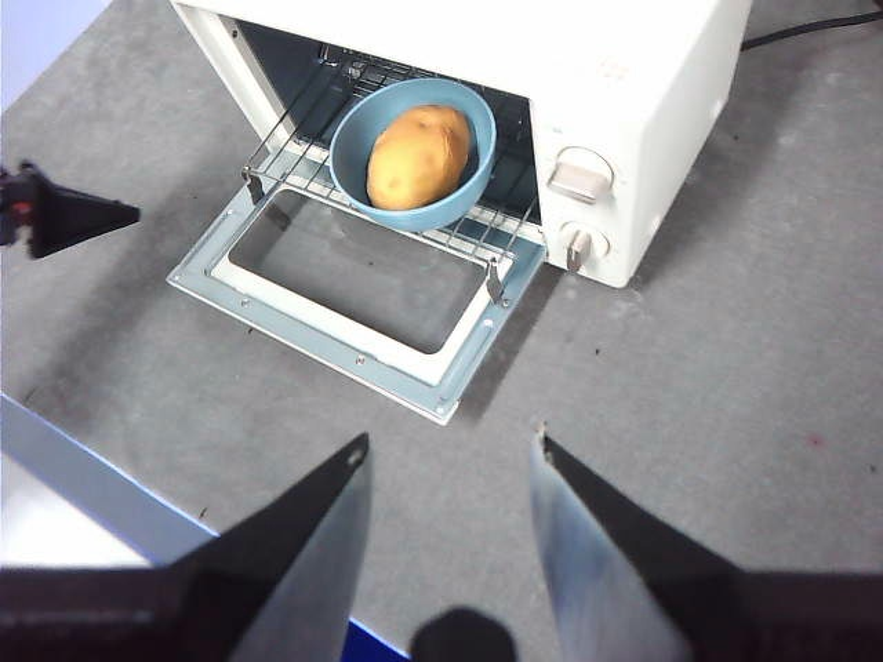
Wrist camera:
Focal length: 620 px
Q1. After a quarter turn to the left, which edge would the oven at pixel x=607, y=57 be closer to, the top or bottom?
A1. Top

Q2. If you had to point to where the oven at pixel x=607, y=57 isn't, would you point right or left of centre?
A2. Left

